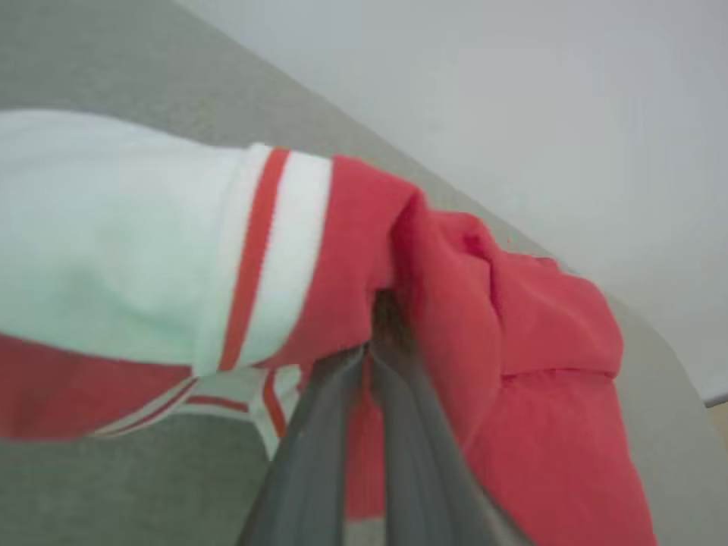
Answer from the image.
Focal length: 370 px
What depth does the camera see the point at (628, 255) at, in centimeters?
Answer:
60.4 centimeters.
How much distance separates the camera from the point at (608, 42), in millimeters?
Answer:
396 millimeters.
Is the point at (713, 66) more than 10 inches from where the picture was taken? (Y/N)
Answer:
Y.
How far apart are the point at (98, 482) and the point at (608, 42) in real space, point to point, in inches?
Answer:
21.5 inches.
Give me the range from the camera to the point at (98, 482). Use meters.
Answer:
0.097 meters.
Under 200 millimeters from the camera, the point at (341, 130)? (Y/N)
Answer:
N.
